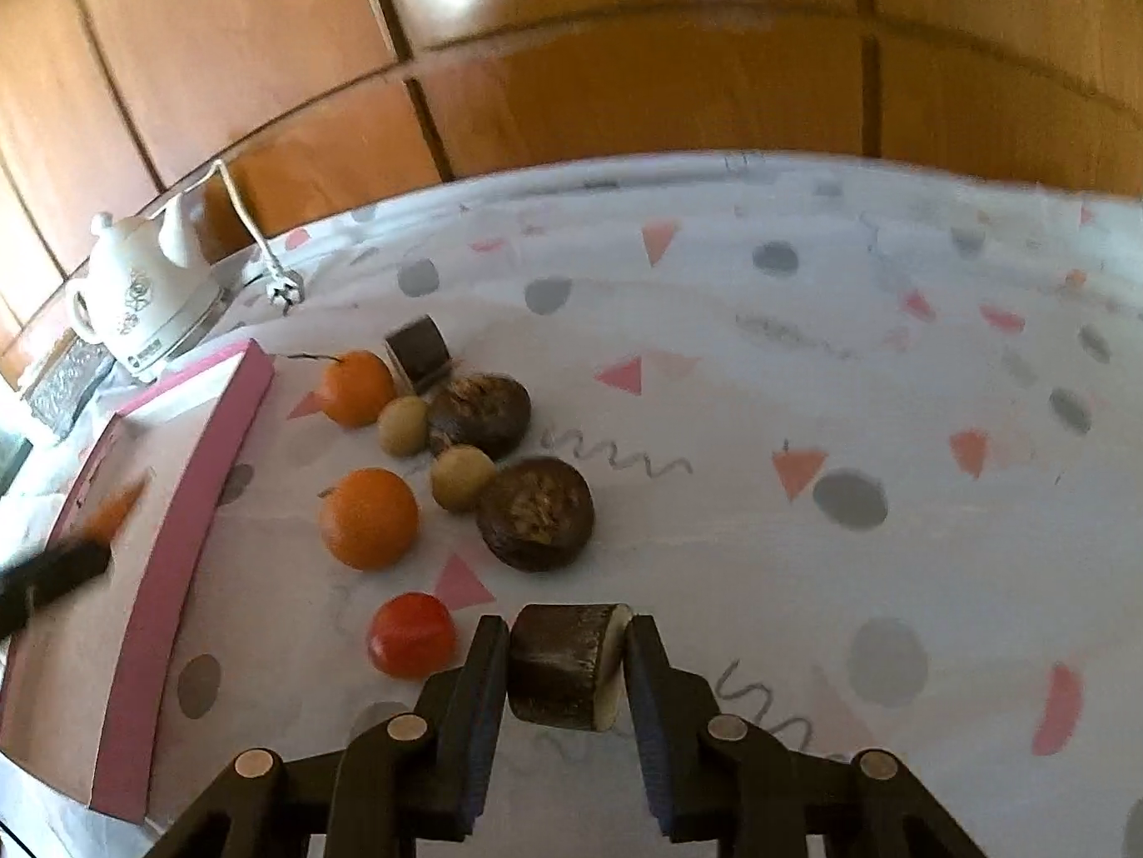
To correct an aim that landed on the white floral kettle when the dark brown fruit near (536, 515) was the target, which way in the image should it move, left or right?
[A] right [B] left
A
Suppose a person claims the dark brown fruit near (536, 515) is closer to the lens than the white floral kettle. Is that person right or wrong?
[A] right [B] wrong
A
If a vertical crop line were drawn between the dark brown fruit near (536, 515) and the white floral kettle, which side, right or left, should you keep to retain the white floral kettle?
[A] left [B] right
A
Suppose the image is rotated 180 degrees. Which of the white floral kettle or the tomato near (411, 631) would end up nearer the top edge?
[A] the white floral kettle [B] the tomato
B
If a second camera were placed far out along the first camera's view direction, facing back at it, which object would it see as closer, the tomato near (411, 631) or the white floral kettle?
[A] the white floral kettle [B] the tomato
A
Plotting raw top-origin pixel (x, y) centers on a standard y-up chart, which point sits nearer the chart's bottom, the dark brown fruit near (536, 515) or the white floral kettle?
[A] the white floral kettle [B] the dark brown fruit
A
